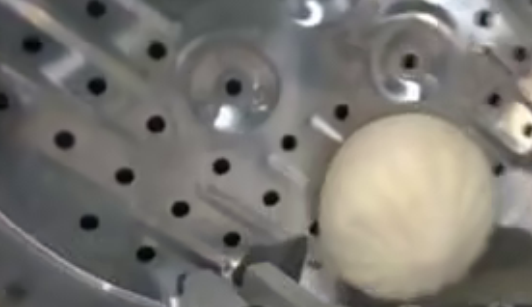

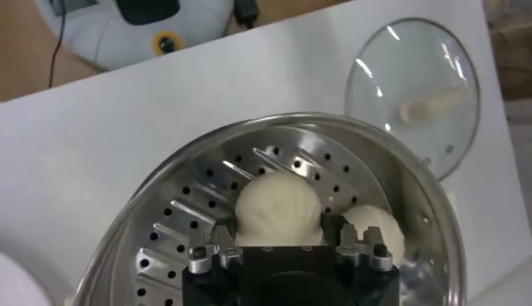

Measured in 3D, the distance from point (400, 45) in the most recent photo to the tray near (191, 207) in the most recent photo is forty-four centimetres.
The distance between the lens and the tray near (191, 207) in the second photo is twenty-four centimetres.
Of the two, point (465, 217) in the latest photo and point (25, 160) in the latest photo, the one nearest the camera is point (25, 160) in the latest photo.
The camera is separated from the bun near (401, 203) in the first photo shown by twenty-two centimetres.
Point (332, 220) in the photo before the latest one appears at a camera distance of twenty-four centimetres.
